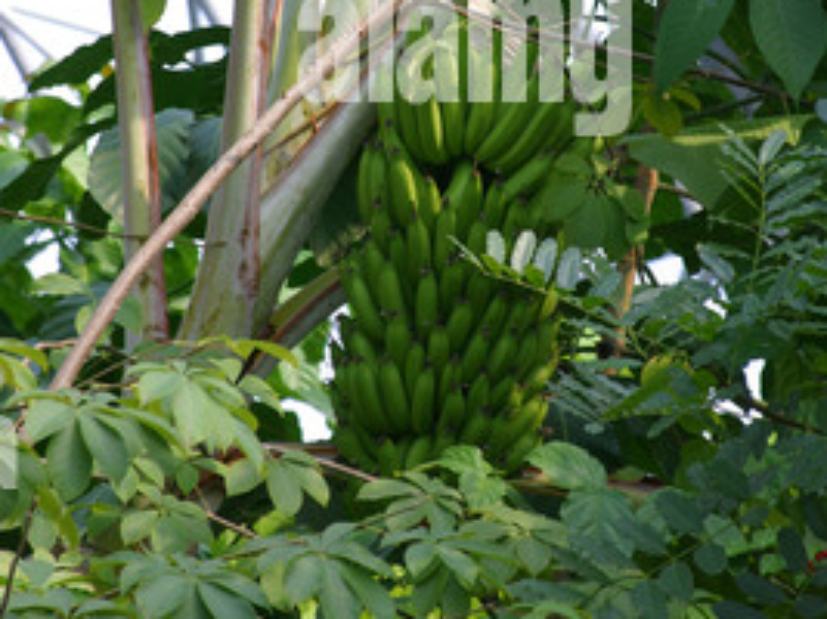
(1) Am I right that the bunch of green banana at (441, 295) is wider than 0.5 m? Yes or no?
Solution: No
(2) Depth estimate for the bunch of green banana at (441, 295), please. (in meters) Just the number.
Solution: 4.175
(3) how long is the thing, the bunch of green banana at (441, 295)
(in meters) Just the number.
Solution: 0.711
